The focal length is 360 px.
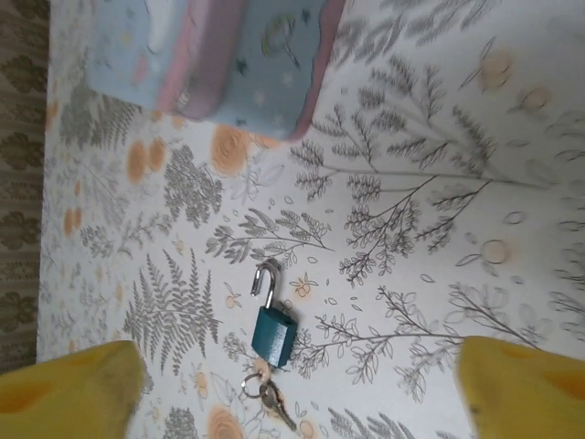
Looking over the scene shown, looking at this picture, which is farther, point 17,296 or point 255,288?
point 17,296

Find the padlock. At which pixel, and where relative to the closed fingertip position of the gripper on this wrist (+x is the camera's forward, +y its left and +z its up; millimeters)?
[274, 333], offset (96, 12, -25)

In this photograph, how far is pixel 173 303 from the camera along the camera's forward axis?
0.281 m

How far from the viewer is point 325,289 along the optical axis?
0.593ft

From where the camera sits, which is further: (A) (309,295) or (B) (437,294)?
(A) (309,295)

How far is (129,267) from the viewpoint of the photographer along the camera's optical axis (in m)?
0.340

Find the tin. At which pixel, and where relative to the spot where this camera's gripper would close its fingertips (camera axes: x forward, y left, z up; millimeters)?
[228,63], offset (52, 28, 99)

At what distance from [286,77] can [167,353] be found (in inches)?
9.10

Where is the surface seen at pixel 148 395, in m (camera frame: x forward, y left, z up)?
(0.303, 0.126, -0.151)

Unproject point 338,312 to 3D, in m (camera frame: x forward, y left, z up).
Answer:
(0.175, -0.021, -0.046)

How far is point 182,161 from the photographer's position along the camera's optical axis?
28.2cm

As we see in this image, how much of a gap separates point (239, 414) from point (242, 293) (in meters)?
0.076

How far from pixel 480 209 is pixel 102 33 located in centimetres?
21.6

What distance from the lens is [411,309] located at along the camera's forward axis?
0.491 ft

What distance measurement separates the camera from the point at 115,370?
0.273 feet

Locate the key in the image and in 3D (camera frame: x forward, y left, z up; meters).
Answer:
(274,402), at (0.200, 0.012, -0.103)

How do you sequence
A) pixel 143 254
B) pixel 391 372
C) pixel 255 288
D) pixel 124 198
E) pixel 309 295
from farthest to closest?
pixel 124 198 > pixel 143 254 > pixel 255 288 > pixel 309 295 > pixel 391 372

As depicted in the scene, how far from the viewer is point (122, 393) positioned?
8.6 cm

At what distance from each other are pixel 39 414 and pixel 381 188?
0.139 meters

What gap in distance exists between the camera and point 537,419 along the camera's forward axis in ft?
0.217
